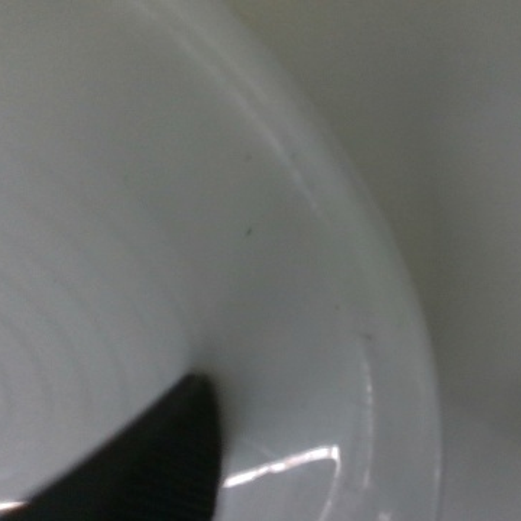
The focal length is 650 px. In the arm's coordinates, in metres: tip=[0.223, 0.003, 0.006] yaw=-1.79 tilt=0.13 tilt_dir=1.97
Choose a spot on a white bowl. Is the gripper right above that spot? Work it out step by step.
White bowl: at (65, 290)
Where the gripper would land: (394, 415)
Error right in the picture ~ -0.056 m
Error up in the picture ~ 0.026 m
Picture right, in the arm's axes = (cos(yaw), sin(yaw)) = (cos(-1.79), sin(-1.79)) = (-0.217, -0.976)
Picture up, in the arm's axes = (-sin(yaw), cos(yaw)) = (0.976, -0.217)
Move = error right * picture right + error up * picture up = -0.056 * (-0.217, -0.976) + 0.026 * (0.976, -0.217) = (0.038, 0.049) m
New position = tip + move = (0.223, 0.003) + (0.038, 0.049) = (0.261, 0.052) m
Distance to move = sqrt(0.038**2 + 0.049**2) = 0.062 m
Lined up (within 0.02 m)? 0.062 >= 0.02, so no
